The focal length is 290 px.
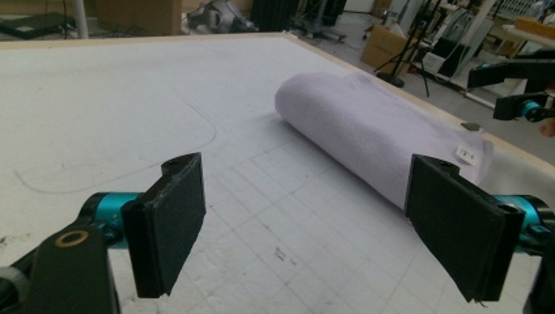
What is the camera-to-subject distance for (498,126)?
242.9cm

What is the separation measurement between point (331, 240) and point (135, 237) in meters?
0.156

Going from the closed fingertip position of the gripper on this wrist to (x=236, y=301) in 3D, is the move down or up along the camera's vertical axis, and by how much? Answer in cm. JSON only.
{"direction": "down", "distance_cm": 6.9}

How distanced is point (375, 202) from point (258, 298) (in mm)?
133

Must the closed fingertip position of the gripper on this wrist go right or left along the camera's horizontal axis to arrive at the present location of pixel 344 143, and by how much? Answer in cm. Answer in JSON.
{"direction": "right", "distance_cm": 4.8}

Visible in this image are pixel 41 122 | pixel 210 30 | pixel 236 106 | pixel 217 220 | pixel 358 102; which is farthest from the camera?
pixel 210 30

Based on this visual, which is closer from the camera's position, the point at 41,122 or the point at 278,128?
the point at 41,122

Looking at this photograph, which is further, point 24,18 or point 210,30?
point 210,30

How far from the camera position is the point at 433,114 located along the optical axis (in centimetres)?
46.4

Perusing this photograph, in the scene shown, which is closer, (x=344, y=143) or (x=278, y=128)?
(x=344, y=143)

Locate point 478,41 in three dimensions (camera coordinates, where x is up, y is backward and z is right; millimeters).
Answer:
(1235, -3001, 2136)

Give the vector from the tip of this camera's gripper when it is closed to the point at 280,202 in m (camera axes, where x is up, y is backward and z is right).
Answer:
(-0.026, -0.100, -0.007)

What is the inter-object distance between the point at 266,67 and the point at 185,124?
20.7 cm

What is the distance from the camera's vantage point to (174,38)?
0.477 metres

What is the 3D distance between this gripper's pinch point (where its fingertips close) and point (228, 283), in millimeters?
83

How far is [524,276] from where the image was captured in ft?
0.698

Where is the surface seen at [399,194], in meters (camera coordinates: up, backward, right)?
(-0.029, -0.222, 0.096)

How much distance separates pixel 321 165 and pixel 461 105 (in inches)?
115.47

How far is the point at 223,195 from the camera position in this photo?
205 millimetres

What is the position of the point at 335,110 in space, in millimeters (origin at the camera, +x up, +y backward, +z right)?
(41, -253, 51)

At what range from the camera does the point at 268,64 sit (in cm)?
43.6

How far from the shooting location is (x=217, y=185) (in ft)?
0.694

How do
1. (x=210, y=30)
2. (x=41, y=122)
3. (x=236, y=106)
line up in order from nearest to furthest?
1. (x=41, y=122)
2. (x=236, y=106)
3. (x=210, y=30)

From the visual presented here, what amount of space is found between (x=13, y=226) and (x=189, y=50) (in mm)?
317

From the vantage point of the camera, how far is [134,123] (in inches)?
9.63

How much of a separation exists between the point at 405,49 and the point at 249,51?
2549mm

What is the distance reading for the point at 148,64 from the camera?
34.0cm
